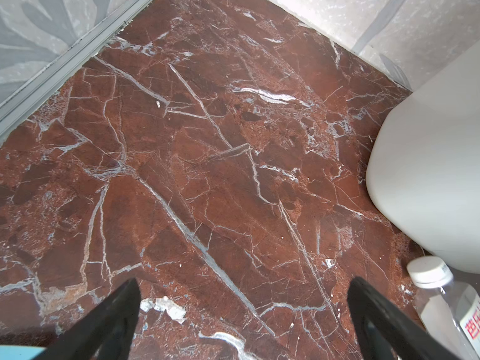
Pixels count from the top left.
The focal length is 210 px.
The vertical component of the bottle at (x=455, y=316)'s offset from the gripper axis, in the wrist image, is 14.4cm down.
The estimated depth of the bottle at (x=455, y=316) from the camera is 22.7cm.
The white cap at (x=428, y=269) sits 27.8cm from the gripper's fingertips.
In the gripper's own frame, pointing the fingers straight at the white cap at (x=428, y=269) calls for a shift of 22.2cm right and 12.3cm down.
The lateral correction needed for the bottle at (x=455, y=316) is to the right.
